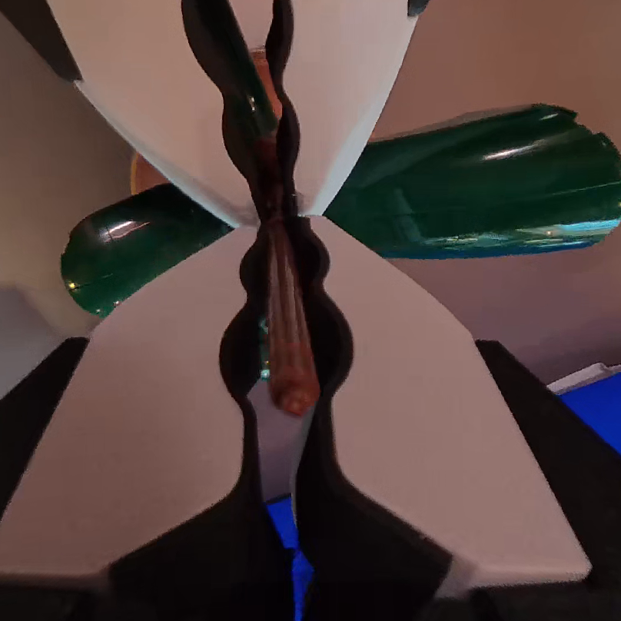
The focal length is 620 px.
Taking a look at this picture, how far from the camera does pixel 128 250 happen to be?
0.525 feet

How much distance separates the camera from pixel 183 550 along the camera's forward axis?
0.220ft

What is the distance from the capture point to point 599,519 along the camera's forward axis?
0.232ft

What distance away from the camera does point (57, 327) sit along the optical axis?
0.282 metres

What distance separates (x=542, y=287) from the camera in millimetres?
303

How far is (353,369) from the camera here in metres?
0.089
